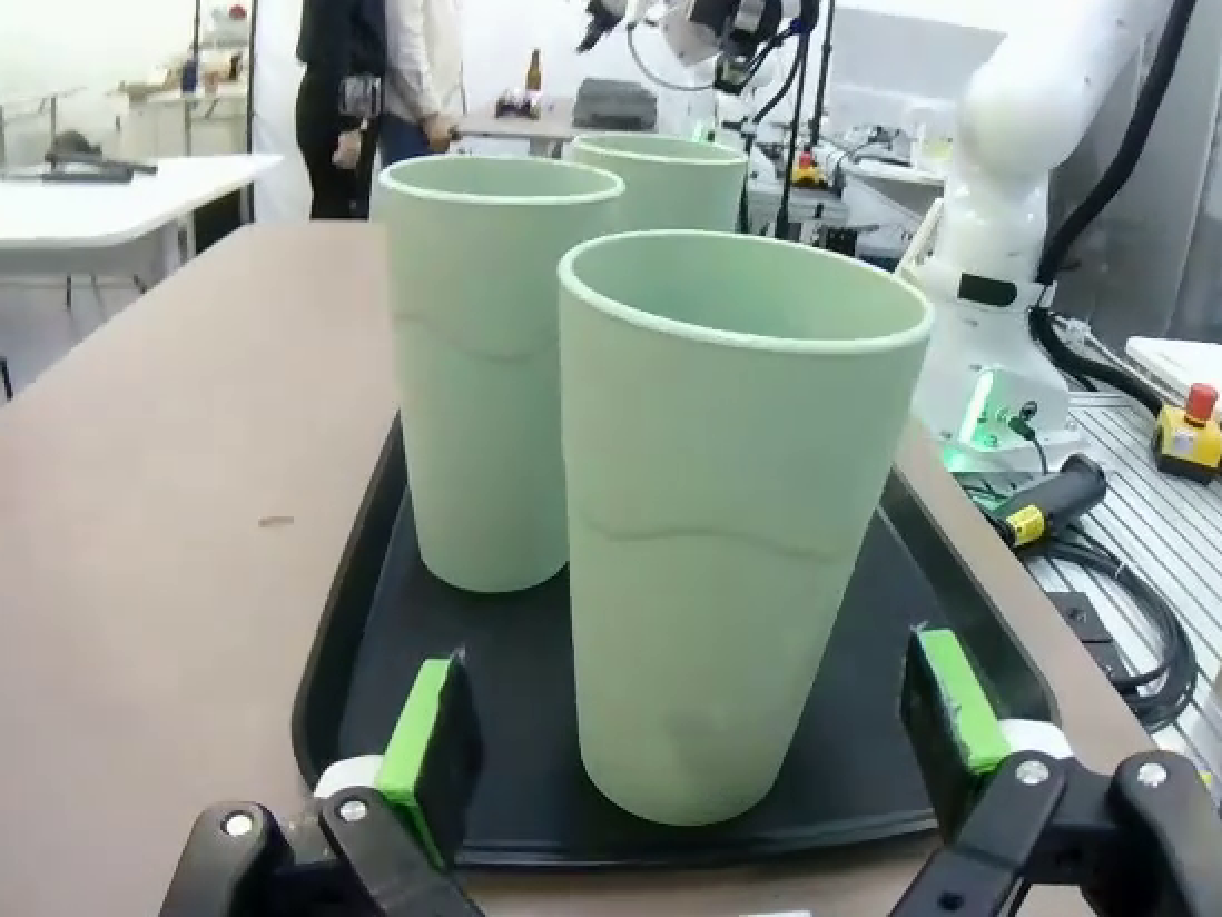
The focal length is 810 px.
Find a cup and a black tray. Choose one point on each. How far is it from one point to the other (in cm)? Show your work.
Cup: pixel (740, 370), depth ≈ 14.5 cm
Black tray: pixel (849, 789), depth ≈ 23.0 cm
Difference across the image ≈ 13.3 cm
Depth difference = 23.0 − 14.5 = 8.5 cm
Straight-line distance = √(difference across the image² + depth difference²) = √(13.3² + 8.5²) = 15.8 cm
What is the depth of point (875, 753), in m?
0.25
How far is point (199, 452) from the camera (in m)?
0.37
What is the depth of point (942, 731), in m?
0.12
